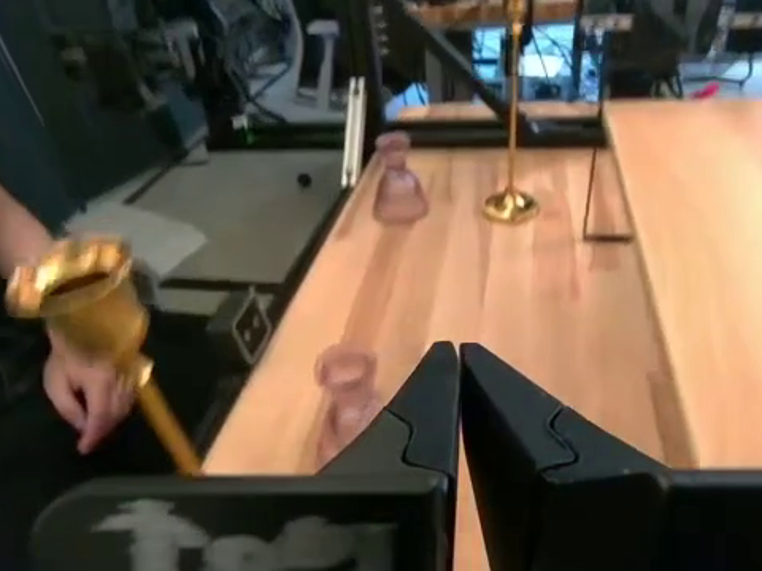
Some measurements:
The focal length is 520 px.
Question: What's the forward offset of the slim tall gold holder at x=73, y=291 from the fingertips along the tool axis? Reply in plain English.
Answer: 3.6 centimeters in the pointing direction.

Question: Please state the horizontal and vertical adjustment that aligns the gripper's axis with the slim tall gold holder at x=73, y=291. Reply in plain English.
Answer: Go 10.7 centimeters left and 0.3 centimeters up.

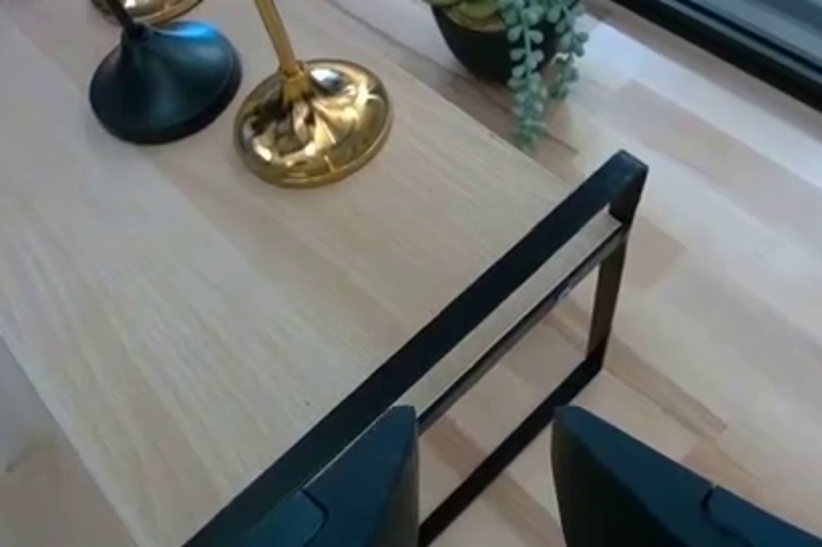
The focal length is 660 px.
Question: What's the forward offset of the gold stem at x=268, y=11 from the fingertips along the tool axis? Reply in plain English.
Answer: 15.9 centimeters in the pointing direction.

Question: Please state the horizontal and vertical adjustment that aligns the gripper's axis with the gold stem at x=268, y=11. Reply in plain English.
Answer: Go 7.1 centimeters left and 8.0 centimeters up.

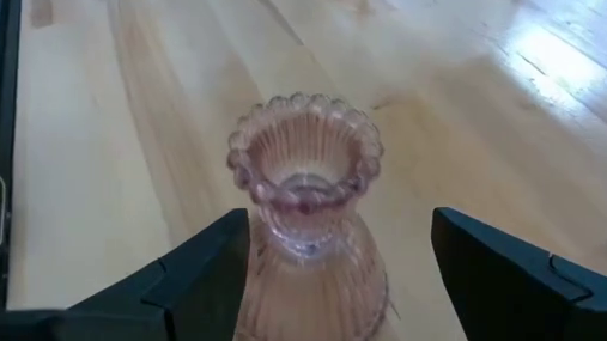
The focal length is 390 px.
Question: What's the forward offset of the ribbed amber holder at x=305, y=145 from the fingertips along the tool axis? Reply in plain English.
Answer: 0.9 centimeters in the pointing direction.

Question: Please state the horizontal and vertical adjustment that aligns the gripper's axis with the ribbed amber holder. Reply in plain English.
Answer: Go 1.3 centimeters left and 2.1 centimeters up.

